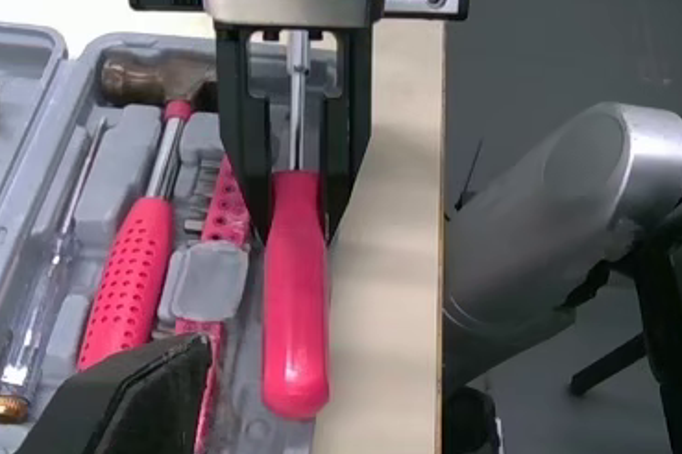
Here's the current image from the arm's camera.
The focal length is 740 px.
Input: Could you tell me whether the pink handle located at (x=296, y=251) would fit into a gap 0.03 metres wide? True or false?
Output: true
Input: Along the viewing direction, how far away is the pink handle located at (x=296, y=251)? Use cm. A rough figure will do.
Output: About 23 centimetres.
